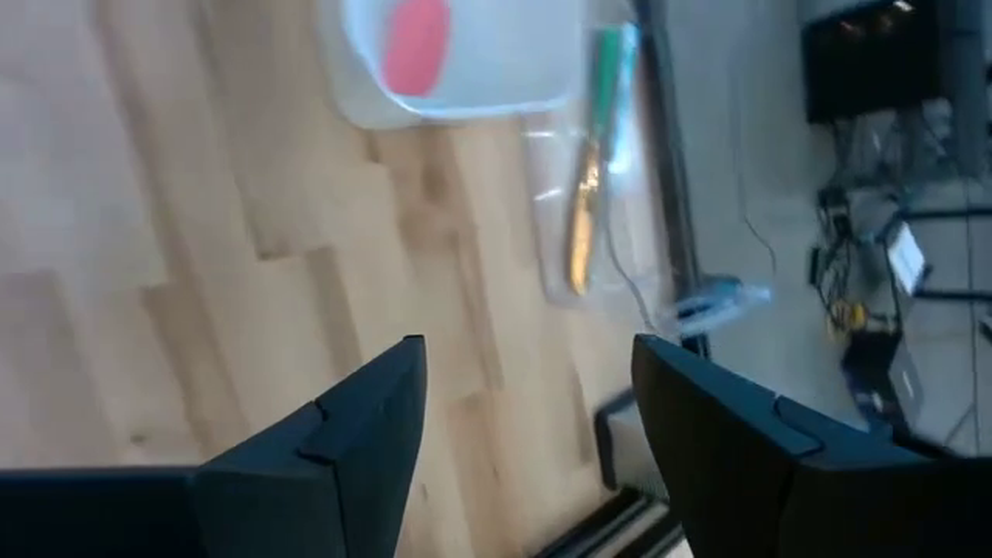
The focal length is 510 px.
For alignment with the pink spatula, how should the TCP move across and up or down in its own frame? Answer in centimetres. Slide 5.9 cm left and 7.1 cm up.
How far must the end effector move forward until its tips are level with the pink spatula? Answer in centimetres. 25.5 cm.
